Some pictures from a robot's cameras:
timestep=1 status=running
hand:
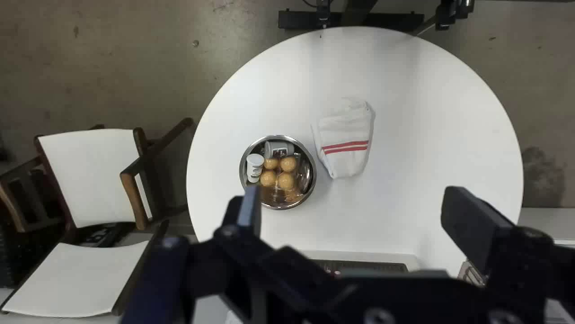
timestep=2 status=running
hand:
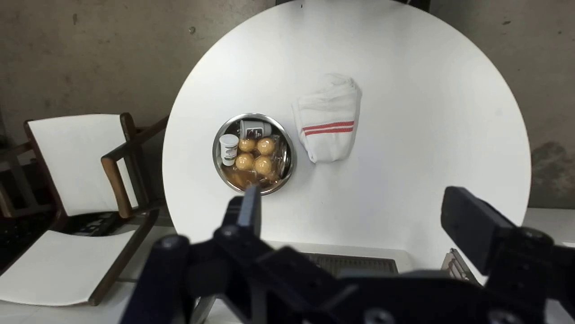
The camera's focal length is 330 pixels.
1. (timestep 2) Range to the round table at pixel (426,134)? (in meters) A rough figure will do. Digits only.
0.83
